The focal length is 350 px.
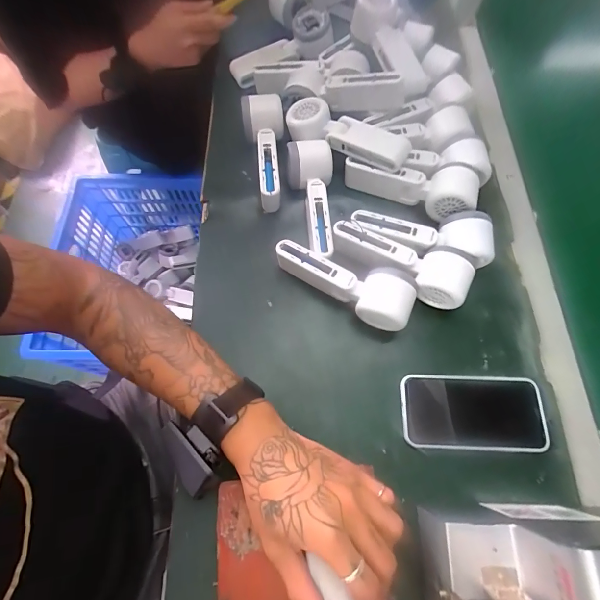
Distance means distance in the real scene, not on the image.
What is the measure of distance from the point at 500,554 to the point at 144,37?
68.3 cm

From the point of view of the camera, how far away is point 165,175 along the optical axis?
0.839 meters

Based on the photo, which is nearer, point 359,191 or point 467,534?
point 467,534

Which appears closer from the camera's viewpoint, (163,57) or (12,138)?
(163,57)

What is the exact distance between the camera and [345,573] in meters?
0.245

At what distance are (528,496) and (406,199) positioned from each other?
1.151 ft

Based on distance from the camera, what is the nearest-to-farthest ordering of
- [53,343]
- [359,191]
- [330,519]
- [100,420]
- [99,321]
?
[330,519], [99,321], [100,420], [359,191], [53,343]

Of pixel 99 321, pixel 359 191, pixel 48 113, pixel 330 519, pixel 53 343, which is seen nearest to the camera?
pixel 330 519

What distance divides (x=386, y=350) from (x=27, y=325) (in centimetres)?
34.9

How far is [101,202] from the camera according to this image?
2.958 feet

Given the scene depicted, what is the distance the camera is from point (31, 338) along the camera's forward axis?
0.712m

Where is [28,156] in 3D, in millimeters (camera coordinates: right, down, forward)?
(-922, -487, 1198)

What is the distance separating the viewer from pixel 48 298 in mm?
303

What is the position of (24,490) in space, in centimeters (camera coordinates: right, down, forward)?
(-22.1, 15.3, 28.4)

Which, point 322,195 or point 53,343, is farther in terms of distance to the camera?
point 53,343

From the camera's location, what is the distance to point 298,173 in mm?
456

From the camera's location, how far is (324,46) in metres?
0.517

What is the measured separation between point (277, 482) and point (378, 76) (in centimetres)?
46.7

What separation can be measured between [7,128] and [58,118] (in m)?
0.189

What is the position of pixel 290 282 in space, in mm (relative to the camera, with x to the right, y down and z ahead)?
(-11, -22, 426)

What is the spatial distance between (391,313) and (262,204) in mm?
213

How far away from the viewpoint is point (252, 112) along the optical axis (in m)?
0.458

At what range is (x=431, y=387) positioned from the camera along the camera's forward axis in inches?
15.12
